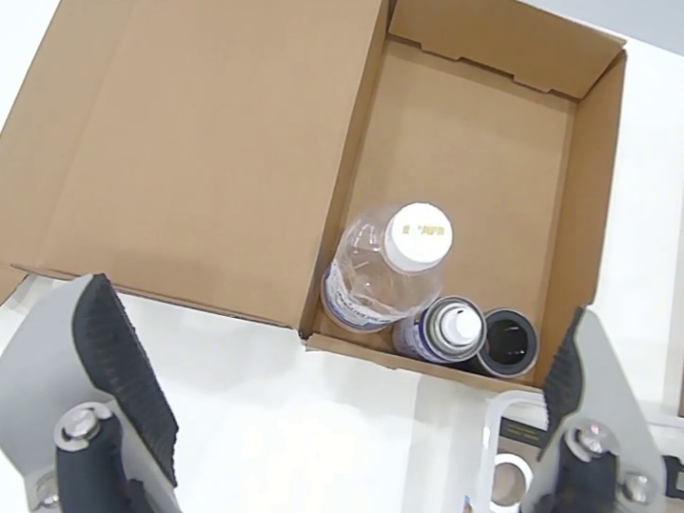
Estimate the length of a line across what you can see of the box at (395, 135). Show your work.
Real span ≈ 49.5 cm
Edges: (24, 82), (612, 166)
Span in pixels = √((612 − 24)² + (166 − 82)²) = 594 px
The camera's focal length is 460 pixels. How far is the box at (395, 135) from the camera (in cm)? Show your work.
Depth = focal length × real span ÷ span in pixels = 460 × 49.5 ÷ 594 = 38.3 cm
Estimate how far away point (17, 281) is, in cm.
32.2
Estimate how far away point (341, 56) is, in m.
0.35
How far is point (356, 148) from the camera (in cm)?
38.3
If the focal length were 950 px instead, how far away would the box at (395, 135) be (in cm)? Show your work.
Depth = focal length × real span ÷ span in pixels = 950 × 49.5 ÷ 594 = 79.2 cm
